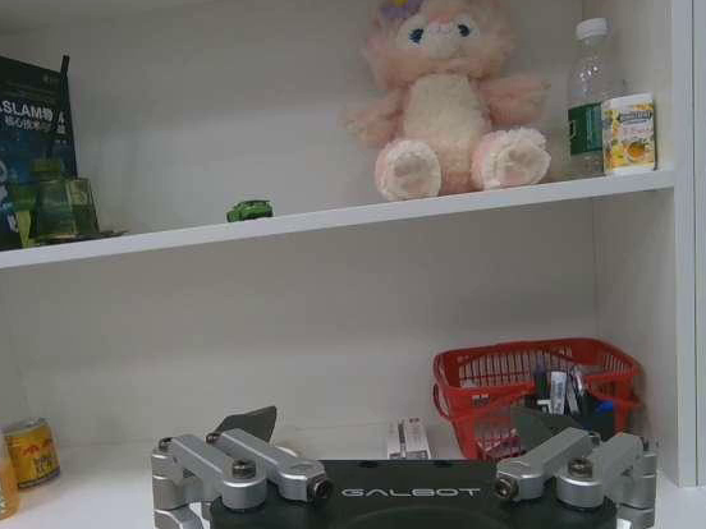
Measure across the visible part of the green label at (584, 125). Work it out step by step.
Actual size ≈ 5.2 cm
Opposite edges: (584, 107), (586, 152)
Size in pixels = √((586 - 584)² + (152 - 107)²) = 45 px
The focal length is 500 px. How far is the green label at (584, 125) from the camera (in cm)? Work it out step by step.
Depth = focal length · actual size / size in pixels = 500 · 5.2 / 45 = 57.8 cm
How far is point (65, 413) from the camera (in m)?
0.87
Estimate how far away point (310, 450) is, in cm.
75.6
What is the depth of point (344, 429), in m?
0.81
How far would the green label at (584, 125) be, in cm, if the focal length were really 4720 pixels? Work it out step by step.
Depth = focal length · actual size / size in pixels = 4720 · 5.2 / 45 = 545.4 cm
